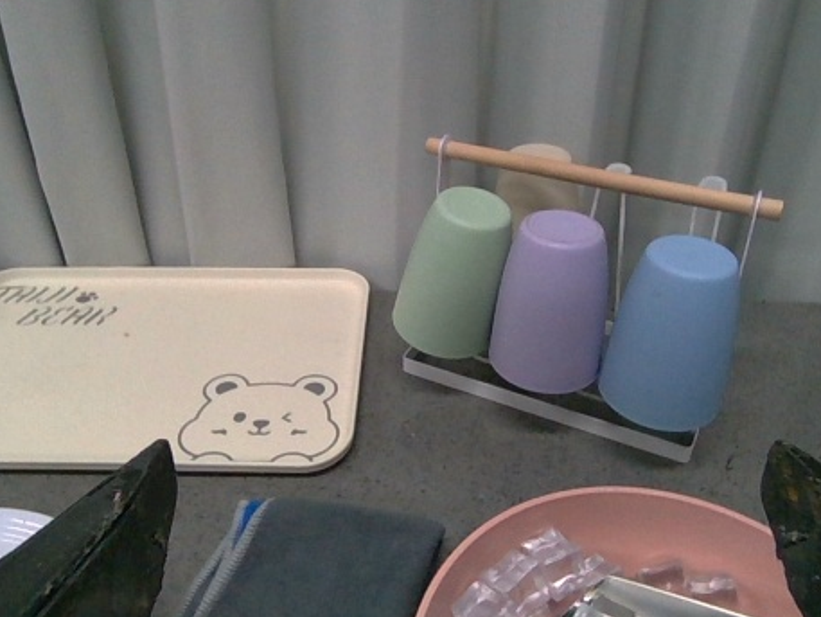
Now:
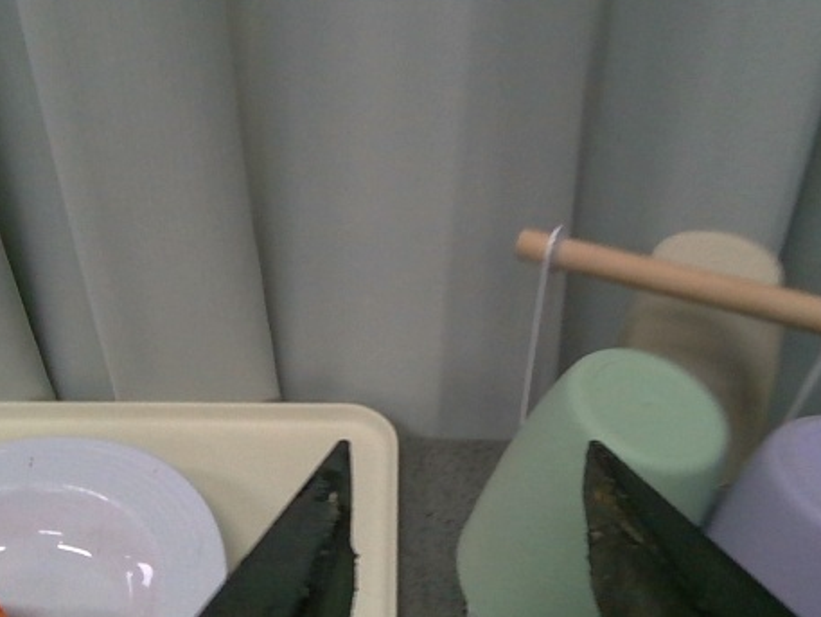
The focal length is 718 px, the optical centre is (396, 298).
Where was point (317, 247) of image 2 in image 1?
[321, 159]
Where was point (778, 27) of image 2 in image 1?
[580, 29]
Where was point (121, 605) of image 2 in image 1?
[205, 355]
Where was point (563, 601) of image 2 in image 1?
[438, 309]
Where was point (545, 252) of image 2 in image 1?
[439, 149]
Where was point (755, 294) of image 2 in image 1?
[541, 163]
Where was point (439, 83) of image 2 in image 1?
[391, 58]
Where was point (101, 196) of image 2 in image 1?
[195, 122]
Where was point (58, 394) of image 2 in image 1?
[151, 260]
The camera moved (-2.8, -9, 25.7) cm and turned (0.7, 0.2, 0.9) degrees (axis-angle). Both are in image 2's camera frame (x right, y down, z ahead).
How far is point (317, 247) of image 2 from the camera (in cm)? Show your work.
In image 1: (321, 159)
Lens distortion: small
With the camera's turn undone = (321, 159) rotated by (-0.7, -0.2, -0.9) degrees = (317, 169)
Disparity in y = 169 - 247 = -78 px
Pixels from centre = 169 - 298 = -129 px
Depth = (focal length * move down - pixels from centre * move ahead) / disparity = (718 * (-9) - (-129) * 25.7) / (-78) = (-6462 - (-3315.3)) / (-78) = -3146.7 / (-78) = 40.3 cm
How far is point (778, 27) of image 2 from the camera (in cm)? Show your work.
In image 1: (580, 29)
Lens distortion: small
With the camera's turn undone = (580, 29) rotated by (-0.7, -0.2, -0.9) degrees = (572, 36)
Disparity in x = 572 - 778 = -206 px
Pixels from centre = 572 - 396 = 176 px
Depth = (focal length * move right - pixels from centre * move ahead) / disparity = (718 * (-2.8) - 176 * 25.7) / (-206) = (-2010.4 - 4523.2) / (-206) = -6533.6 / (-206) = 31.7 cm
